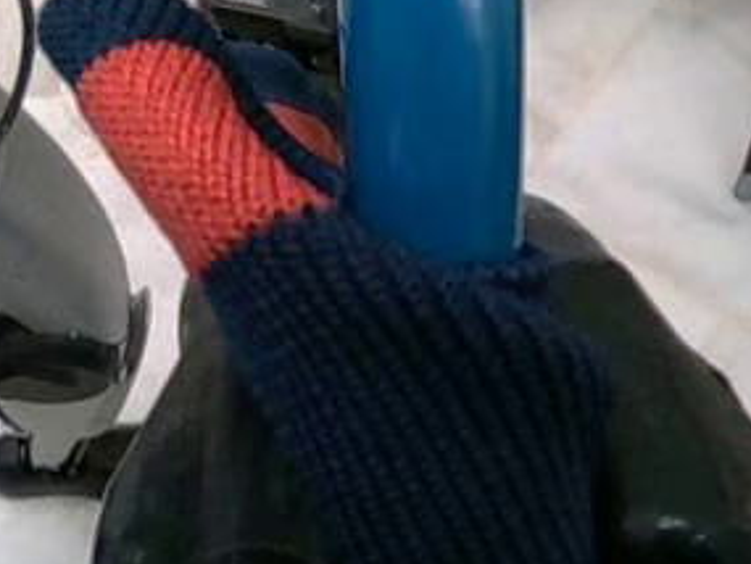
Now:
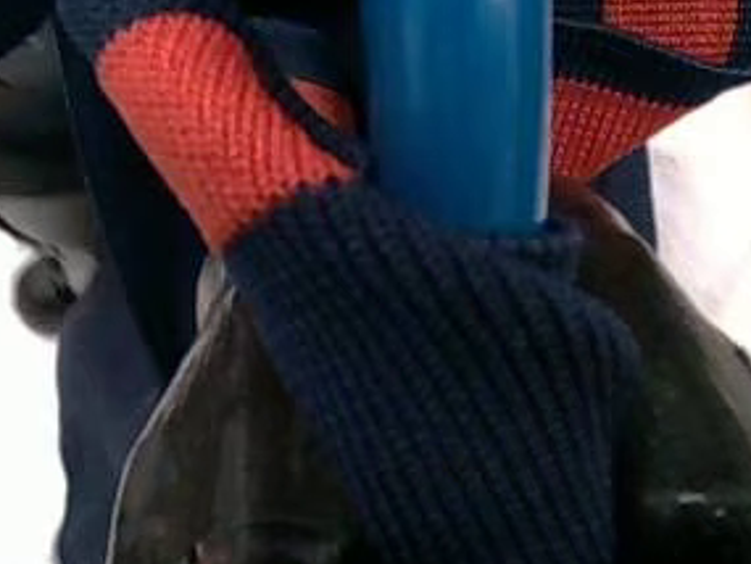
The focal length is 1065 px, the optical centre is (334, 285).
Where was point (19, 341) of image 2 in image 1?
out of view
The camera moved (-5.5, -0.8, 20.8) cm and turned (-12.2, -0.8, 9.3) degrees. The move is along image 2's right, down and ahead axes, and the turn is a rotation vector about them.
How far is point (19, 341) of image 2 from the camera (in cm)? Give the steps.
Same point in image 1: out of view, so can't triangulate
Estimated depth ≈ 77.8 cm
